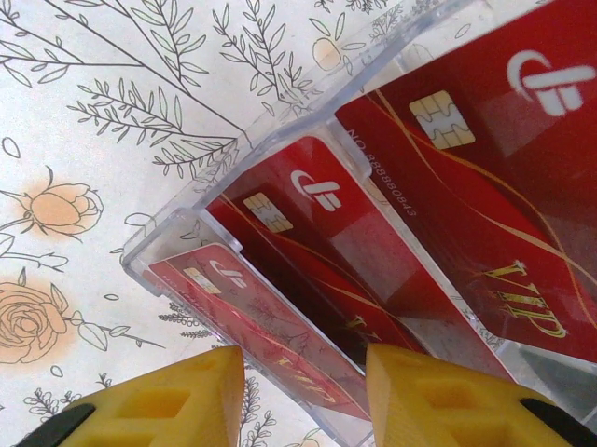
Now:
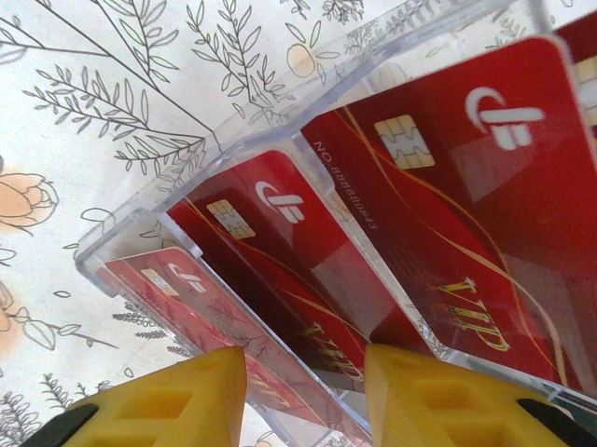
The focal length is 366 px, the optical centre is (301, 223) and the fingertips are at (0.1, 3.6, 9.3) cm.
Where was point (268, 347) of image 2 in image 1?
[309, 344]
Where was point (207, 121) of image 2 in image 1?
[238, 121]
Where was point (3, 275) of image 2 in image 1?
[57, 280]
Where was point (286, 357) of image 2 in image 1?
[330, 352]
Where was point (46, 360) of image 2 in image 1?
[100, 361]
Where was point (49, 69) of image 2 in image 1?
[89, 83]
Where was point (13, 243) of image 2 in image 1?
[65, 250]
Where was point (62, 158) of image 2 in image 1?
[105, 167]
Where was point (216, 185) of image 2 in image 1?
[252, 179]
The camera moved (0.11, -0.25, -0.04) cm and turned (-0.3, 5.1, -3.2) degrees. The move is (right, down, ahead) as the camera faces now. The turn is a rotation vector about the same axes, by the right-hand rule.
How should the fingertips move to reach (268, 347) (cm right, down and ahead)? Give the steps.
Match in image 1: (309, 344)
Lens distortion: small
With the camera's turn undone = (309, 344) rotated by (0.3, -5.1, 3.2) degrees = (270, 342)
Shift in y = 342 − 347 = -5 px, too small to triangulate
Estimated depth ≈ 9.5 cm
Right of the camera = (x − centre x) × depth / focal length = (268 − 301) × 9.5 / 366 = -0.9 cm
Down from the camera = (y − centre y) × depth / focal length = (347 − 223) × 9.5 / 366 = 3.2 cm
Offset = (right, down, depth) − fingertips = (-0.9, 3.2, 9.5) − (0.1, 3.6, 9.3) = (-1.0, -0.4, 0.2) cm
If I closed now, would that point be between the fingertips? yes
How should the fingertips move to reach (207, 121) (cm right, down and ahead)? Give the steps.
Match in image 1: (238, 121)
Lens distortion: small
With the camera's turn undone = (238, 121) rotated by (0.3, -5.1, 3.2) degrees = (210, 113)
Shift in y = 113 − 121 = -8 px, too small to triangulate
Estimated depth ≈ 12.0 cm
Right of the camera = (x − centre x) × depth / focal length = (207 − 301) × 12.0 / 366 = -3.1 cm
Down from the camera = (y − centre y) × depth / focal length = (121 − 223) × 12.0 / 366 = -3.3 cm
Offset = (right, down, depth) − fingertips = (-3.1, -3.3, 12.0) − (0.1, 3.6, 9.3) = (-3.2, -6.9, 2.7) cm
If I closed now, would that point be between the fingertips? no
